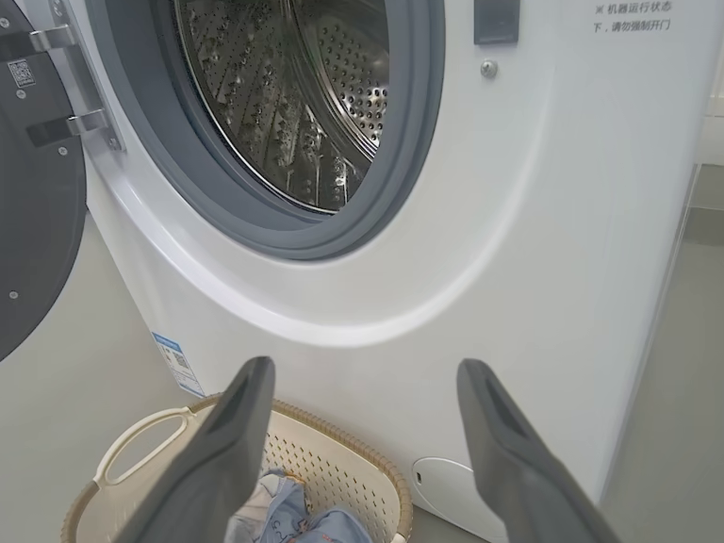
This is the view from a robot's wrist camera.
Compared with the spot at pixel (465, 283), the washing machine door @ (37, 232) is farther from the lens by 0.15 metres.
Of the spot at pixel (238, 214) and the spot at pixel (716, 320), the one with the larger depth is the spot at pixel (716, 320).
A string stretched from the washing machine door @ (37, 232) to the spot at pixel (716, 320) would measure 0.91 metres.
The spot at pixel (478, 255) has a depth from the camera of 0.29 metres.
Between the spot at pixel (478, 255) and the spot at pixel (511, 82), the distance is 0.10 metres.
